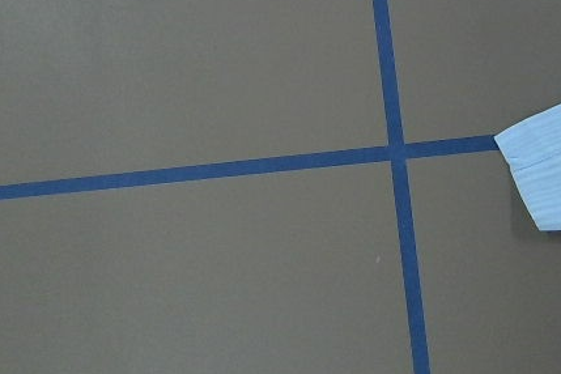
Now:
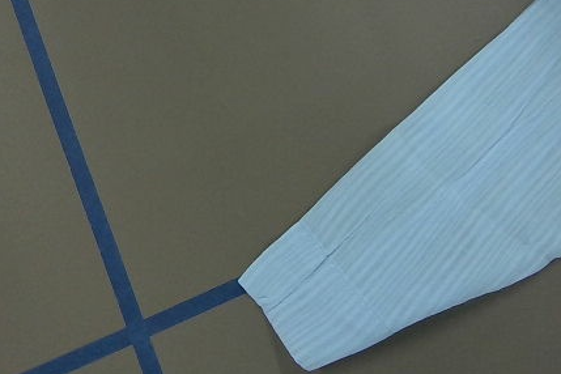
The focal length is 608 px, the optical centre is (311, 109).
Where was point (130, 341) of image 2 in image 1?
[388, 157]
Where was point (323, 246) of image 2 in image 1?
out of view
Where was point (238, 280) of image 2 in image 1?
[494, 136]
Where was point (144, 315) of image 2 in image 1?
[405, 141]
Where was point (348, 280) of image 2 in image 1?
out of view
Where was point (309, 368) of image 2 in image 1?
[542, 227]
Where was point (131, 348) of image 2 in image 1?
[388, 163]
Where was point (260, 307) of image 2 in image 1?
[508, 165]
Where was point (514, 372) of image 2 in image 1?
out of view
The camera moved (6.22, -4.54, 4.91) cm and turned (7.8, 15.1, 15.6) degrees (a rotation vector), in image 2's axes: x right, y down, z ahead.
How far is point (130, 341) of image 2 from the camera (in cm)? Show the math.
In image 1: (388, 157)
Lens distortion: small
With the camera's turn undone = (388, 157) rotated by (-7.8, -15.1, -15.6) degrees = (250, 240)
Shift in x = 250 − 130 = 120 px
Pixels from centre = 250 − 311 = -61 px
Depth = (focal length × move right − pixels from centre × move ahead) ÷ shift = (608 × 6.22 − (-61) × 4.91) ÷ 120 = (3781.76 − (-299.51)) ÷ 120 = 4081.27 ÷ 120 = 34.0 cm
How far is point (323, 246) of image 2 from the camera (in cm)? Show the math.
In image 1: out of view, so can't triangulate
Estimated depth ≈ 34.9 cm
